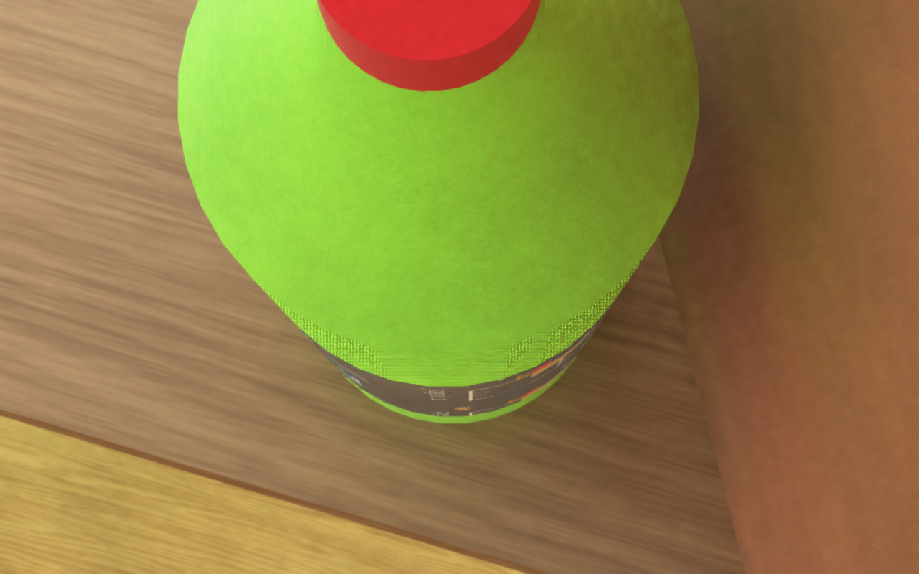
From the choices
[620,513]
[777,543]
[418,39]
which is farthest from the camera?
[620,513]

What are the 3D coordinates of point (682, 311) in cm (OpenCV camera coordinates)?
(6.6, 0.7, 51.3)

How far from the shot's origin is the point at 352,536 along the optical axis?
47.09 inches

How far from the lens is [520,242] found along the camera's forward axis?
26.6cm

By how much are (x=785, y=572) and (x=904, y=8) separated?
9.16 inches

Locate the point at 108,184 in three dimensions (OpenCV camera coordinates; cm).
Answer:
(-10.7, -3.1, 52.7)

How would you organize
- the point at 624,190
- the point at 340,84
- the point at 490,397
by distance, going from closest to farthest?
the point at 340,84 < the point at 624,190 < the point at 490,397

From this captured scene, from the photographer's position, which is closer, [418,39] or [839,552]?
[418,39]

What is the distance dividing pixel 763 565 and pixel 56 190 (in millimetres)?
237

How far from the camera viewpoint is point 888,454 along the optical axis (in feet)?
1.009

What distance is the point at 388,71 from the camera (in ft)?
0.726

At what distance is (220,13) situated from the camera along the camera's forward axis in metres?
0.279

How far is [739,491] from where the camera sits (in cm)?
48.6

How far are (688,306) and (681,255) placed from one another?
0.017m

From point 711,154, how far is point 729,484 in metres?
0.129

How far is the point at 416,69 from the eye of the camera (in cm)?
21.7

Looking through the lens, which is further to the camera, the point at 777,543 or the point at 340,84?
the point at 777,543

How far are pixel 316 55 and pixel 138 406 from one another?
29.5 centimetres

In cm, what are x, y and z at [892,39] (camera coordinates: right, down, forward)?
(6.2, -3.5, 24.8)

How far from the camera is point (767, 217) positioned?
1.186 ft

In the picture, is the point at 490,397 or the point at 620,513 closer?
the point at 490,397

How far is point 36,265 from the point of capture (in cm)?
52.4

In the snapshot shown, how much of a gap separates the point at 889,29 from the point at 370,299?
0.089 meters
